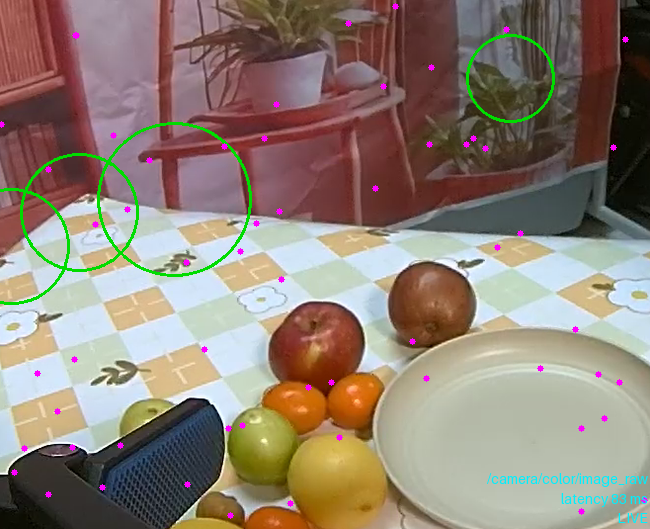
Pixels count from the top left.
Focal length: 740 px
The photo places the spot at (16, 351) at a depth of 61 centimetres.
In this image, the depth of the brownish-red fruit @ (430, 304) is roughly 53 centimetres.
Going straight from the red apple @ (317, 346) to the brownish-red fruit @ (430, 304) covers 9 centimetres.
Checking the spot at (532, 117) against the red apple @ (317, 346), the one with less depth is the red apple @ (317, 346).
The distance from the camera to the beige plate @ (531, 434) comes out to 45 centimetres.
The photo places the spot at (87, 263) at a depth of 73 centimetres.
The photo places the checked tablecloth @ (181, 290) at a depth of 67 centimetres.
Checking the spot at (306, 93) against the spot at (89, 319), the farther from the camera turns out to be the spot at (306, 93).
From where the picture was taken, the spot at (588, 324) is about 55 centimetres away.
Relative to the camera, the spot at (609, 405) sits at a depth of 46 centimetres.
